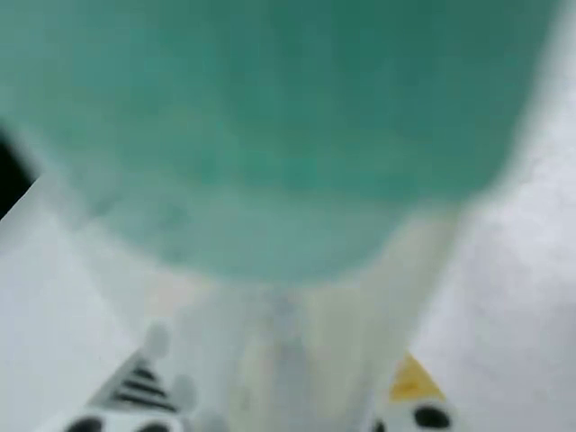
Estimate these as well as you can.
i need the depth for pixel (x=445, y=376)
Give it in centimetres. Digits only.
19.3

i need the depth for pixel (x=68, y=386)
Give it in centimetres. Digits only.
30.8

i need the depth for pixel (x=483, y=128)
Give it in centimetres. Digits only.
13.6

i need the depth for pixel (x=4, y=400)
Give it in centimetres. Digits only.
33.7

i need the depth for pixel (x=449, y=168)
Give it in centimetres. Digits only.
13.7

